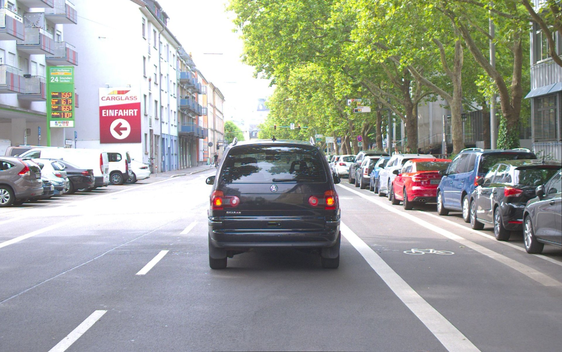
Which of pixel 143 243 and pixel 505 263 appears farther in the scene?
pixel 143 243

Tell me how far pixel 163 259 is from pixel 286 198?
3237 mm

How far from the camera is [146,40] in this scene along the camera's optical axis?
7327 centimetres

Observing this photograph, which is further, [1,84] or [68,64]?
[68,64]

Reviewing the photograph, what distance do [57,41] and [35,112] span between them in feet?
14.4

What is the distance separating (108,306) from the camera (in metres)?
10.4

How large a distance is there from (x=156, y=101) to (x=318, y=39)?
23.5 m

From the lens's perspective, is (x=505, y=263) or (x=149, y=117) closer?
(x=505, y=263)

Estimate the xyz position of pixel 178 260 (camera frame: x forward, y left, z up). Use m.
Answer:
(14.85, 1.49, -1.28)

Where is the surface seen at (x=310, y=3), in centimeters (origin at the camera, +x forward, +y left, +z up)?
(4659, -146, 780)

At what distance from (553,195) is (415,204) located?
1291 centimetres

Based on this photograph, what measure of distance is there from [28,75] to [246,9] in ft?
40.7

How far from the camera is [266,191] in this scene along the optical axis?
40.4 ft

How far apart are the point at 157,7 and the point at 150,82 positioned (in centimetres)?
594

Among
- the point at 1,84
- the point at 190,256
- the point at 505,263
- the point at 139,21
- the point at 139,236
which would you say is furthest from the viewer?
the point at 139,21

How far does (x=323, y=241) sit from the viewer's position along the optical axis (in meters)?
12.2

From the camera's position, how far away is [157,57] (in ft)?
262

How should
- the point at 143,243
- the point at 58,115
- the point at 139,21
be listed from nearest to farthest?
the point at 143,243, the point at 58,115, the point at 139,21

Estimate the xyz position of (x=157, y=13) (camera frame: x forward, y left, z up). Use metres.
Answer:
(77.11, 9.39, 12.13)

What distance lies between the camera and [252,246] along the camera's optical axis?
1221 centimetres

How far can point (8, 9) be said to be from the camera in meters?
50.1

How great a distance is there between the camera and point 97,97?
73343mm

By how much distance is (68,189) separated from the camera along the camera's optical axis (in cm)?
3707
